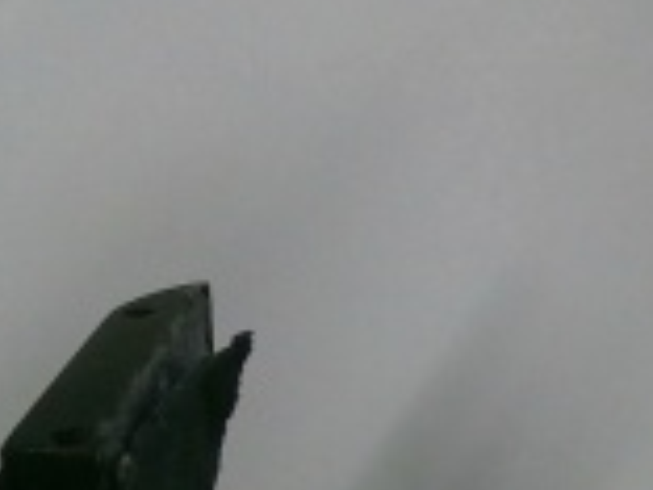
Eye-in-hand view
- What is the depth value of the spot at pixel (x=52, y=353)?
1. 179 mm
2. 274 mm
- 1. 179 mm
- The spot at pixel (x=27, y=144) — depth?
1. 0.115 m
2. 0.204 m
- 2. 0.204 m
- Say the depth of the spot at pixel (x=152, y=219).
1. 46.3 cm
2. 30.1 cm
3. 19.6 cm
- 3. 19.6 cm
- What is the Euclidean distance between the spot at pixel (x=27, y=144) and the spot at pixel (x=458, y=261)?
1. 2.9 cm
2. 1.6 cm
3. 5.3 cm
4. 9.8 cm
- 4. 9.8 cm
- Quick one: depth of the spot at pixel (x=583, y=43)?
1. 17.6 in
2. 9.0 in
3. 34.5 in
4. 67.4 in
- 2. 9.0 in
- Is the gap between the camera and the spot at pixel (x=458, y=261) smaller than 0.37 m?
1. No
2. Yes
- 2. Yes
